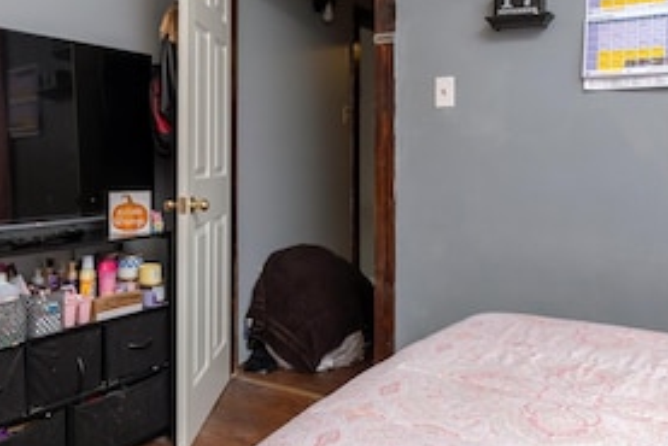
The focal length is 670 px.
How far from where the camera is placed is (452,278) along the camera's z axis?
8.89 feet

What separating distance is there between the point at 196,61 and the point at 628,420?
1824 millimetres

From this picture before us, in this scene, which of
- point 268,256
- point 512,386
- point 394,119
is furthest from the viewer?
point 268,256

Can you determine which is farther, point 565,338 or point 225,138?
point 225,138

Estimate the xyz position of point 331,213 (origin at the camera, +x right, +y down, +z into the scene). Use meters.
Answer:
(-0.04, -0.08, 4.39)

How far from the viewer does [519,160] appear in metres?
2.54

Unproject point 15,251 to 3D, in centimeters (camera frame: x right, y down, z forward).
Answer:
(-100, 9, 199)

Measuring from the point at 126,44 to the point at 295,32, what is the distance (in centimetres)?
135

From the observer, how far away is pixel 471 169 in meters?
2.63

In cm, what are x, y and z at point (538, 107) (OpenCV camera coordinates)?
(72, -43, 249)

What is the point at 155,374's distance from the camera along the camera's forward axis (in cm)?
253

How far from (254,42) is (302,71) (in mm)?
557

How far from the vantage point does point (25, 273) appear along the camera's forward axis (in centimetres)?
236

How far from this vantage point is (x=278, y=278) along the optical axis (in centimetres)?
351

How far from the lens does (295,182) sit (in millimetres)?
3918

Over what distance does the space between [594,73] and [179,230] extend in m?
1.54

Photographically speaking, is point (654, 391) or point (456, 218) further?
point (456, 218)

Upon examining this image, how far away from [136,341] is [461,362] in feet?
4.44

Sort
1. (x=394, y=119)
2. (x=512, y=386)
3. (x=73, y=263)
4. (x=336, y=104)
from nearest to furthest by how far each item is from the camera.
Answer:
(x=512, y=386) < (x=73, y=263) < (x=394, y=119) < (x=336, y=104)

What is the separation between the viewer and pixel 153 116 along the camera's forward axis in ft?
8.58

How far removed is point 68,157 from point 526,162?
165 cm

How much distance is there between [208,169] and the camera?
2.68 m

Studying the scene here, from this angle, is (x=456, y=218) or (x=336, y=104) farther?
(x=336, y=104)
